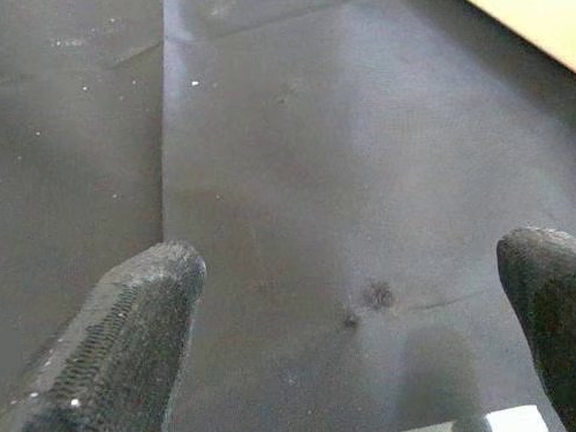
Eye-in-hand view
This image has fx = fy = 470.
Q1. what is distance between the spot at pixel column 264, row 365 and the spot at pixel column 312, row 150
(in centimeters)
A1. 8.4 centimeters

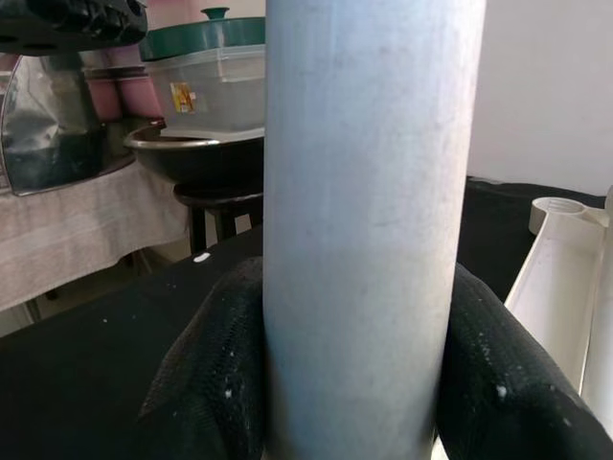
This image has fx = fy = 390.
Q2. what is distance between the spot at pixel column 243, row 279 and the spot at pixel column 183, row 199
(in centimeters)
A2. 68.1 centimeters

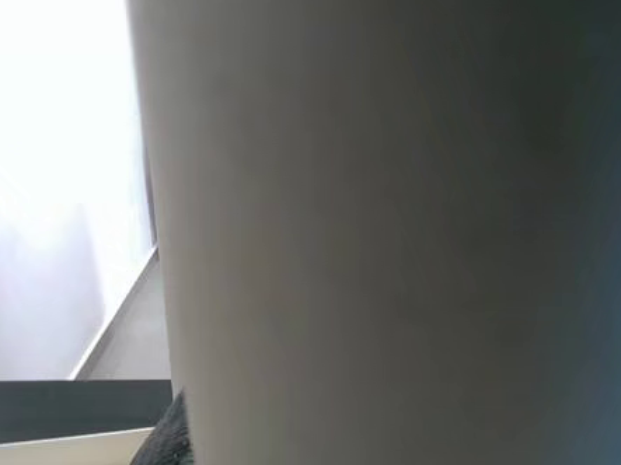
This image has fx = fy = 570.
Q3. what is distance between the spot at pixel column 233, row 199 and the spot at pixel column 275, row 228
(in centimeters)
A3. 0.6 centimeters

